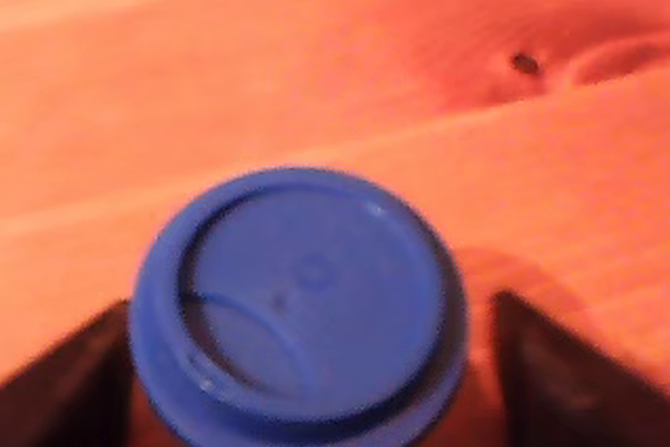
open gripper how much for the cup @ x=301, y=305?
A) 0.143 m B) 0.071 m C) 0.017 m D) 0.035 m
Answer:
D)
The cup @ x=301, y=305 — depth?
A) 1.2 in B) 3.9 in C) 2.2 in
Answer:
B)
